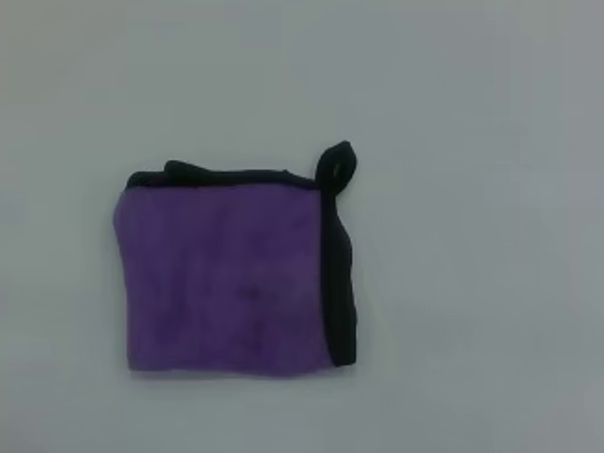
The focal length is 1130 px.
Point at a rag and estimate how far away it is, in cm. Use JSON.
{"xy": [232, 274], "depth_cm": 57.0}
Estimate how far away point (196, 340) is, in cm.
55.3
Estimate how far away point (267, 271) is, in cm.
57.1
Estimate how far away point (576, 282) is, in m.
0.578
